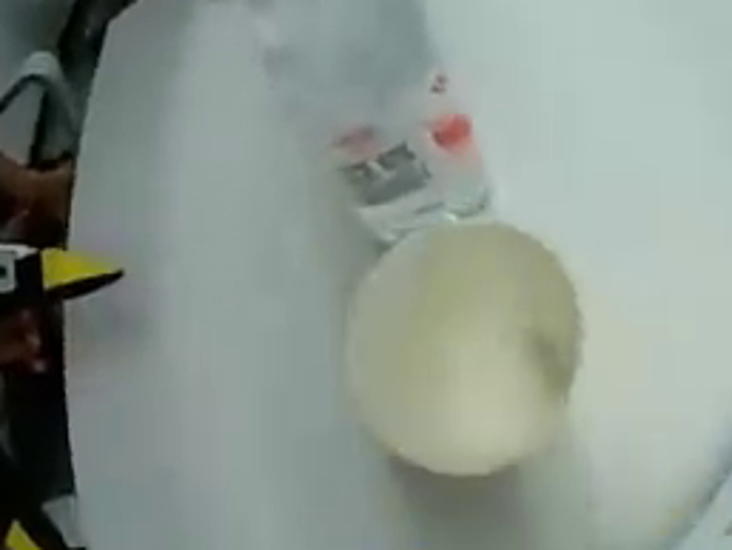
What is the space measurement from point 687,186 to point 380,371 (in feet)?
0.534

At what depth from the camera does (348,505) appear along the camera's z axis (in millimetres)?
250

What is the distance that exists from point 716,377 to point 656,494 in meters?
0.053

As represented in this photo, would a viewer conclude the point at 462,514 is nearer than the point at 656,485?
No

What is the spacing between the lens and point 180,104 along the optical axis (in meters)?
0.397

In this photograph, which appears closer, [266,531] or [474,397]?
[474,397]

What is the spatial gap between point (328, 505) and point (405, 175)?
146 millimetres

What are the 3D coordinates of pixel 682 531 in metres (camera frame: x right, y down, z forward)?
(0.112, 0.099, 0.190)

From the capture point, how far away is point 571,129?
0.880 ft

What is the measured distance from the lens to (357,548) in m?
0.243

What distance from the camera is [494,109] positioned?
0.290 meters

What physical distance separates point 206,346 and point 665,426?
8.93 inches

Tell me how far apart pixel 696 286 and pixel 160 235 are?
29.7cm

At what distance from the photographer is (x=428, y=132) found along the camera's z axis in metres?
0.185

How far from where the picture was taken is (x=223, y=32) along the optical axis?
1.346 feet

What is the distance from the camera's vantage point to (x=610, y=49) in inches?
10.92

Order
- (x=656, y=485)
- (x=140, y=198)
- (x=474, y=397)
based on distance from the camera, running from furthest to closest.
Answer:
(x=140, y=198) → (x=656, y=485) → (x=474, y=397)

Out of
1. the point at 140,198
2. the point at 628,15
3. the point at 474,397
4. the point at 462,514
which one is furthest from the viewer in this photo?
the point at 140,198

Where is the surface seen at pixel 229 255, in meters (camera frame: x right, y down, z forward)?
(-0.076, -0.011, 0.325)

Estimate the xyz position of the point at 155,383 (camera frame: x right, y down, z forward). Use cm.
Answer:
(-12.2, 5.5, 32.0)

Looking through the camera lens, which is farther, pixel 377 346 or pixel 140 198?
pixel 140 198

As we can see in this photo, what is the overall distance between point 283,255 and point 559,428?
16.2cm

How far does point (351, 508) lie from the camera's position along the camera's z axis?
9.82 inches
